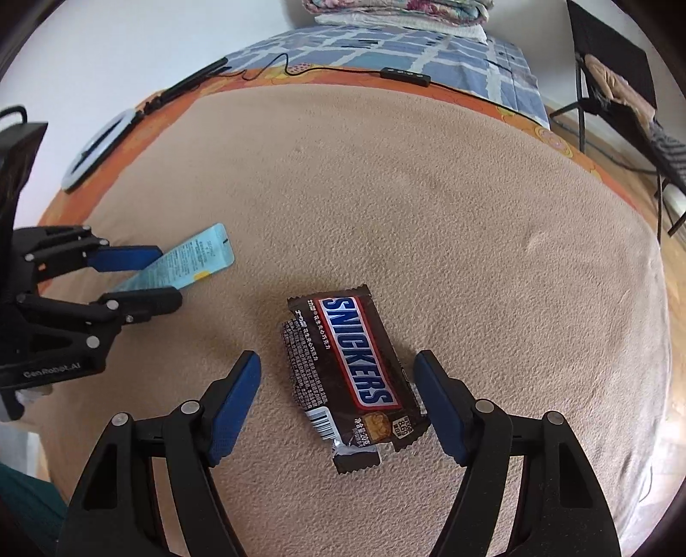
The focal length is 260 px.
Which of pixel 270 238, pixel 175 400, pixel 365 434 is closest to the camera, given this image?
pixel 365 434

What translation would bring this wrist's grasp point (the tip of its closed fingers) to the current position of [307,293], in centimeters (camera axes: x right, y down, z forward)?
(-1.7, -3.2, 1.1)

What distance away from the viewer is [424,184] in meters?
0.17

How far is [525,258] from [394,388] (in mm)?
117

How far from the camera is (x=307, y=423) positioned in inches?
4.39

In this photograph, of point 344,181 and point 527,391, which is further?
point 344,181

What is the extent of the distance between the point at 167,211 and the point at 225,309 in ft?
0.40

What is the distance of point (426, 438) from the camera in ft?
0.34

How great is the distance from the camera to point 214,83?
0.36 metres

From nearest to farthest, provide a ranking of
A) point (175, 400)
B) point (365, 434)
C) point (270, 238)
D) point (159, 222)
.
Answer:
point (365, 434), point (175, 400), point (270, 238), point (159, 222)

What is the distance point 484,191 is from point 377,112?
0.403 ft

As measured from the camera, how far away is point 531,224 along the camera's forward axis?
145 mm

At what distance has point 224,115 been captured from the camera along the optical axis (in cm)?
24.5

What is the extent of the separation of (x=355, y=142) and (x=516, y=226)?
137 millimetres

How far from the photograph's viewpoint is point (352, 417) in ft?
0.33

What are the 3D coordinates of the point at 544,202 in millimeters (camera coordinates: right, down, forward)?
(161, -64, 152)

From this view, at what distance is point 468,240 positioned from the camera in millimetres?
144

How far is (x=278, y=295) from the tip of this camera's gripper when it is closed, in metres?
0.05

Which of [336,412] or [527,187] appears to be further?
[527,187]

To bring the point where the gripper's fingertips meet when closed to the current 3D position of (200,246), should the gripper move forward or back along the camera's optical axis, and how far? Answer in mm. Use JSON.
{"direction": "forward", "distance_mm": 28}

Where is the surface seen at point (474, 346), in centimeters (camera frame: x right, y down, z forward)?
(7.0, 3.1, 11.9)

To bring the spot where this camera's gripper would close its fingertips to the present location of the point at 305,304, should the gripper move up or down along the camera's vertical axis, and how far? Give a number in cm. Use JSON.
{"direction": "up", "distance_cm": 2.7}

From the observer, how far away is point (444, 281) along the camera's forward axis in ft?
0.45

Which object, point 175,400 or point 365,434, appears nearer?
point 365,434

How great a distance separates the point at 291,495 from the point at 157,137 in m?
0.46

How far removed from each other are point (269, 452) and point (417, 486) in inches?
2.89

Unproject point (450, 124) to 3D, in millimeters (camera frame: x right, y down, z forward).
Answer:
(101, -144, 188)
